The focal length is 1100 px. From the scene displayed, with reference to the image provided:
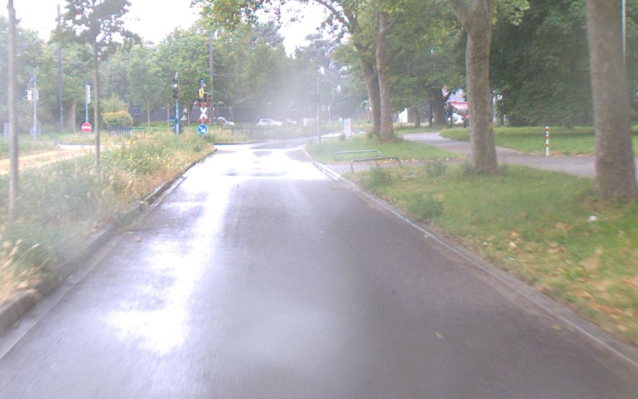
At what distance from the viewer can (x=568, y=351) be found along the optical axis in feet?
24.8

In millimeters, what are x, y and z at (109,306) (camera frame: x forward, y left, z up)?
(8883, 1687, -819)

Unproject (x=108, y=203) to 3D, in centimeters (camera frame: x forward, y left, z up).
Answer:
(1487, 286, -6)

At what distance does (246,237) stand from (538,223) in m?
3.80

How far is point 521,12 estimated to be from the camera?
141 feet

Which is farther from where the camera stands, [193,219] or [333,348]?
[193,219]

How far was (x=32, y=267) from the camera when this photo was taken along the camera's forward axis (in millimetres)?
9734

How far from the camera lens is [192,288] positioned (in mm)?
9983

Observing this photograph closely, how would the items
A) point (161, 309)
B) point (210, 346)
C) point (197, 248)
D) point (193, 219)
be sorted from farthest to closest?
point (193, 219) → point (197, 248) → point (161, 309) → point (210, 346)

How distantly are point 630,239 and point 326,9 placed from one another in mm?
41734

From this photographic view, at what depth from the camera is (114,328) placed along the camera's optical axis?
8.09m

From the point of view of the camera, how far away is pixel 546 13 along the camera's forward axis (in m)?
50.8

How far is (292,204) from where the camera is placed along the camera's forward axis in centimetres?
1998

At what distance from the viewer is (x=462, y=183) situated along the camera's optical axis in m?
22.0

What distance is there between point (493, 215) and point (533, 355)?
8658 millimetres

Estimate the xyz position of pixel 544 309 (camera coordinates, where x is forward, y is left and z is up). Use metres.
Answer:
(9.23, -1.86, -0.86)

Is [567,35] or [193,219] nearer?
[193,219]

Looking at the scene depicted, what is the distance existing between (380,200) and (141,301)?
12.4 metres

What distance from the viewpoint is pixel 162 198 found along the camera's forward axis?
21.0 meters

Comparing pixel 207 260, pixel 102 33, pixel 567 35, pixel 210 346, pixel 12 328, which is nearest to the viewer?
pixel 210 346

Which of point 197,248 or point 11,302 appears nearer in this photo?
point 11,302

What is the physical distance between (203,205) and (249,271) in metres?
8.26

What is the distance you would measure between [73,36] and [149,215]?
441 centimetres
